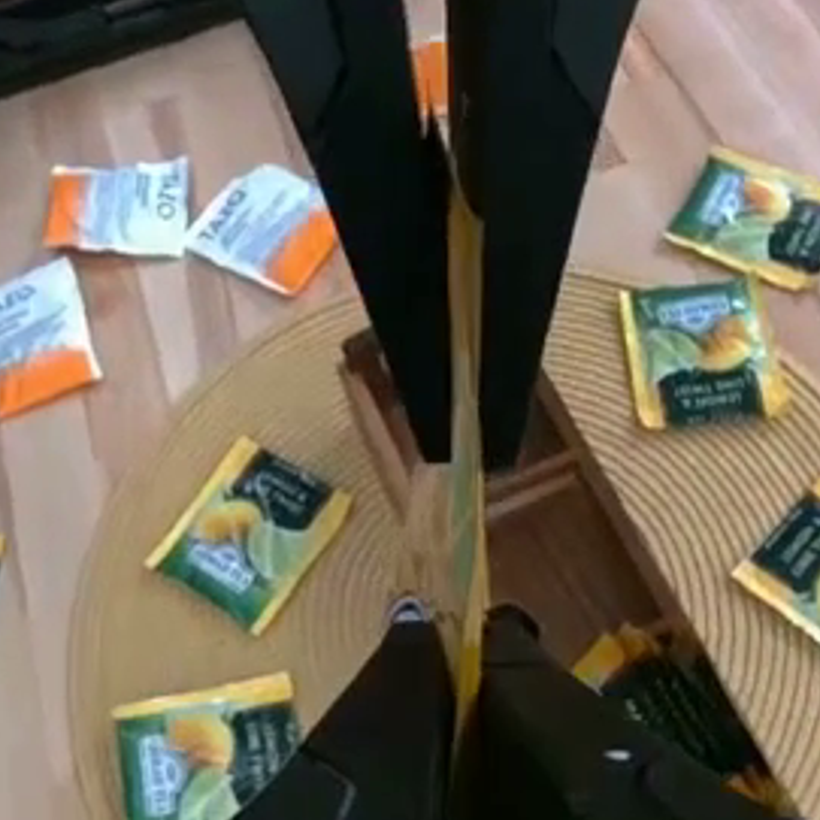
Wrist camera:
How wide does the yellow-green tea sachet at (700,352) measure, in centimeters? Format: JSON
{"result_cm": 6.5}
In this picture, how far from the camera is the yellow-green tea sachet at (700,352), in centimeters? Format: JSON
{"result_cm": 45.2}
